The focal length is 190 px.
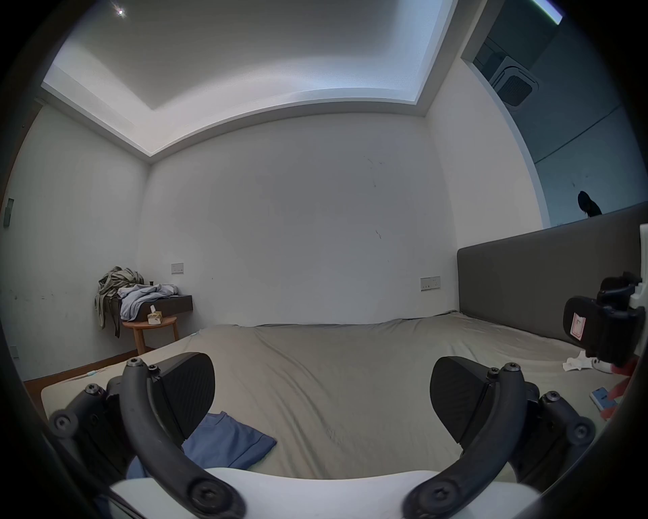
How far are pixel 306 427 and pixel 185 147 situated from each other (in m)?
2.600

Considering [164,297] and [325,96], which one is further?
[325,96]

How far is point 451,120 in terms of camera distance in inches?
41.09

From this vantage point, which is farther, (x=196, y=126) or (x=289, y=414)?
(x=196, y=126)

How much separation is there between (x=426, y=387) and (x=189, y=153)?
265.9 centimetres

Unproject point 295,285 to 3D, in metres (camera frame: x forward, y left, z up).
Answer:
(1.410, 0.214, -0.183)

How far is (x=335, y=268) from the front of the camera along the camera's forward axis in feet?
4.582

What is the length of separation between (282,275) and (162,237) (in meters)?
1.401

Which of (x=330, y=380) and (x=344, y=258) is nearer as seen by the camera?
(x=330, y=380)

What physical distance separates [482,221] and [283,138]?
174.3cm

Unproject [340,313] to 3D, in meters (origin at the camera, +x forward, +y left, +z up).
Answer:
(1.377, -0.116, -0.390)

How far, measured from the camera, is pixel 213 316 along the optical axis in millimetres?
1439

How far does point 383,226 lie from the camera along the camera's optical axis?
1.388m

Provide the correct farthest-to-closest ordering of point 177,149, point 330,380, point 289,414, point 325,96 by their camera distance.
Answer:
point 177,149, point 325,96, point 330,380, point 289,414

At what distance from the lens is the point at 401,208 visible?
1.385 meters

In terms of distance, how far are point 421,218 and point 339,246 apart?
69.0cm

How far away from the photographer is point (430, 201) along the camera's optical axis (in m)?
1.369

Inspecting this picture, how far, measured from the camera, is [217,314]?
4.718ft

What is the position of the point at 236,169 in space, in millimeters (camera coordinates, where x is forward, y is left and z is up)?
(1503, 797, 825)

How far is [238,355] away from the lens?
82.0cm

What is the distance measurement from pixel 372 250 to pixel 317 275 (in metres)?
0.447

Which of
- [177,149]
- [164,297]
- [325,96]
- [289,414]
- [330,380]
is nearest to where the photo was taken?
[289,414]

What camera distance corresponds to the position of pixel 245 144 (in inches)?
59.70
